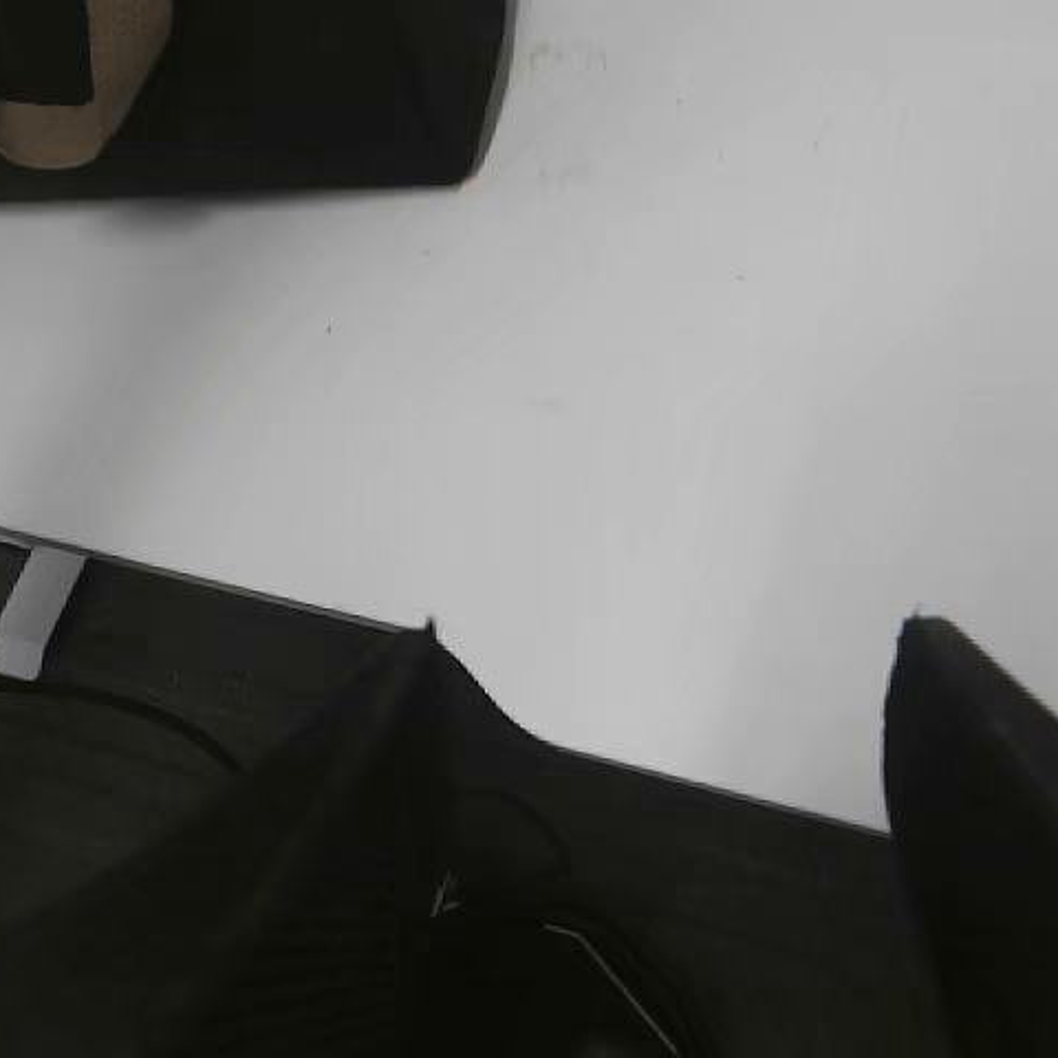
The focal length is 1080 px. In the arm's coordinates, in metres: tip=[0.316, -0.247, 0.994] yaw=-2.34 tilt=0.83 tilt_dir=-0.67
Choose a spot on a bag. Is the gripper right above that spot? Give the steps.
Bag: at (305, 100)
Where the gripper would land: (735, 854)
Error right in the picture ≈ -0.137 m
Error up in the picture ≈ 0.245 m
Picture right, in the arm's axes = (cos(yaw), sin(yaw)) = (cos(-2.34), sin(-2.34)) = (-0.696, -0.718)
Picture up, in the arm's axes = (-sin(yaw), cos(yaw)) = (0.718, -0.696)
Move = error right × picture right + error up × picture up = -0.137 × (-0.696, -0.718) + 0.245 × (0.718, -0.696) = (0.271, -0.072) m
Goal = tip + move = (0.316, -0.247) + (0.271, -0.072) = (0.587, -0.319) m
Length of the move = √(0.271² + (-0.072)²) = 0.280 m
Lined up (within 0.02 m)? 0.280 ≥ 0.02, so no
